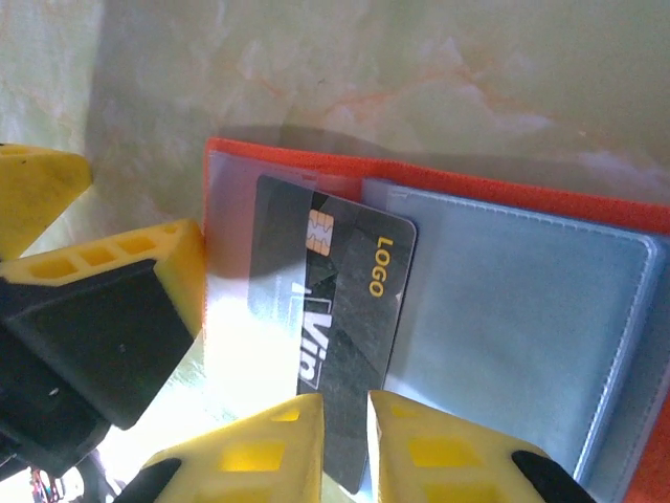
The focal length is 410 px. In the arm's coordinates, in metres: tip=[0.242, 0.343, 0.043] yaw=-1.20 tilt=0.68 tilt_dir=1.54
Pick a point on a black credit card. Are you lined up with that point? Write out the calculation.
Black credit card: at (352, 248)
Where the gripper would land if lowered straight down: (393, 374)
Offset right in the image ≈ -0.012 m
Offset up in the image ≈ 0.033 m
Image right, in the arm's axes = (cos(yaw), sin(yaw)) = (cos(-1.20), sin(-1.20)) = (0.362, -0.932)
Image up, in the arm's axes = (-sin(yaw), cos(yaw)) = (0.932, 0.362)
Move = offset right · image right + offset up · image up = -0.012 · (0.362, -0.932) + 0.033 · (0.932, 0.362) = (0.026, 0.023) m
Goal = tip + move = (0.242, 0.343) + (0.026, 0.023) = (0.268, 0.366) m
Length of the move = √(0.026² + 0.023²) = 0.035 m
Lined up (within 0.02 m)? 0.035 ≥ 0.02, so no
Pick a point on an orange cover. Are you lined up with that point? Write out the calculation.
Orange cover: at (650, 486)
Where the gripper would land if lowered straight down: (393, 374)
Offset right in the image ≈ 0.057 m
Offset up in the image ≈ -0.011 m
Image right, in the arm's axes = (cos(yaw), sin(yaw)) = (cos(-1.20), sin(-1.20)) = (0.362, -0.932)
Image up, in the arm's axes = (-sin(yaw), cos(yaw)) = (0.932, 0.362)
Move = offset right · image right + offset up · image up = 0.057 · (0.362, -0.932) + (-0.011) · (0.932, 0.362) = (0.010, -0.057) m
Goal = tip + move = (0.242, 0.343) + (0.010, -0.057) = (0.252, 0.286) m
Length of the move = √(0.010² + (-0.057)²) = 0.058 m
Lined up (within 0.02 m)? 0.058 ≥ 0.02, so no
